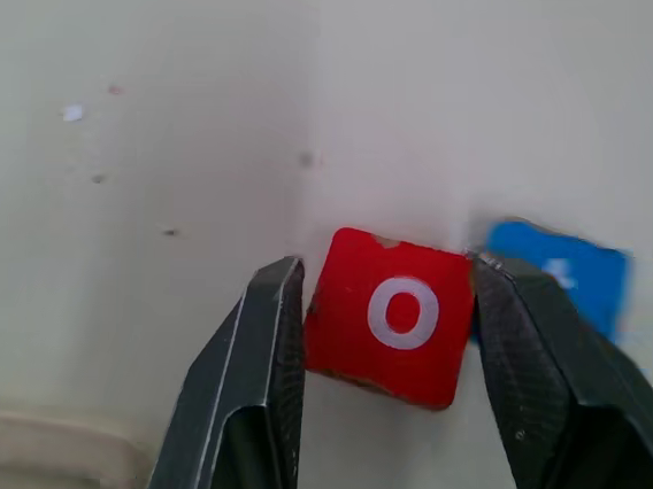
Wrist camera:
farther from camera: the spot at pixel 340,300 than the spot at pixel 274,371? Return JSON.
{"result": true}
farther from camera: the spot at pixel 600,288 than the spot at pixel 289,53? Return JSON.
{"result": false}
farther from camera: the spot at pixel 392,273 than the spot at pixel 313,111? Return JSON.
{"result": false}
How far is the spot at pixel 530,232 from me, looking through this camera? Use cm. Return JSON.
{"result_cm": 11.2}
